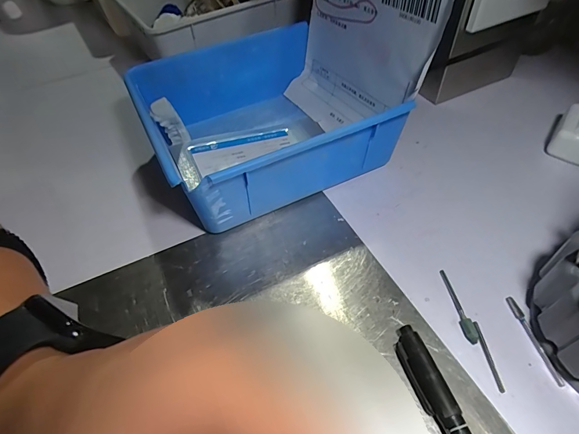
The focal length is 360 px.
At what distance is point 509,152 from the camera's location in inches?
11.89

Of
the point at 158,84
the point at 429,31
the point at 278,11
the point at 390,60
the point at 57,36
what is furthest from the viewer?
the point at 57,36

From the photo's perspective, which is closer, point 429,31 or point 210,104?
point 429,31

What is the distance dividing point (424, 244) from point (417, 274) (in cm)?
2.5

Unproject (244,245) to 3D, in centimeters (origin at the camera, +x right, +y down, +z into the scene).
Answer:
(-3.1, 1.9, 24.7)

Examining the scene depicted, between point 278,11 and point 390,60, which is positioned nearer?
point 390,60

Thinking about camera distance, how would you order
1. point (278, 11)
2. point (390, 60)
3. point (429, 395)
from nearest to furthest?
point (429, 395), point (390, 60), point (278, 11)

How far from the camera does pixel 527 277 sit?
22.5cm

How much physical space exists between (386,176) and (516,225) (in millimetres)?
96

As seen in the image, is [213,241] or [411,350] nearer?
[411,350]

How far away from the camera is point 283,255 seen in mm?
240

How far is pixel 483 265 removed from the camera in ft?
0.764

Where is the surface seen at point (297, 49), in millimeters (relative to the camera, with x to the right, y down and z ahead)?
(7, -153, 328)

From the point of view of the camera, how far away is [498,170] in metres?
0.289

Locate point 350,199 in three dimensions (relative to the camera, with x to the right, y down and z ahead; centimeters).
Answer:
(4.6, -1.3, 27.2)

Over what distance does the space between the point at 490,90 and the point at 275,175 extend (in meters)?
0.253

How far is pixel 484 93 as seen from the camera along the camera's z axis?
1.135 ft

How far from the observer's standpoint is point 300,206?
268mm

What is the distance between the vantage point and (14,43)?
0.479 metres

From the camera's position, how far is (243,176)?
8.46 inches

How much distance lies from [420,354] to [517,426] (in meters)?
0.053

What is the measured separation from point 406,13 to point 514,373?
22.1 centimetres

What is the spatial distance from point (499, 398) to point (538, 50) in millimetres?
376
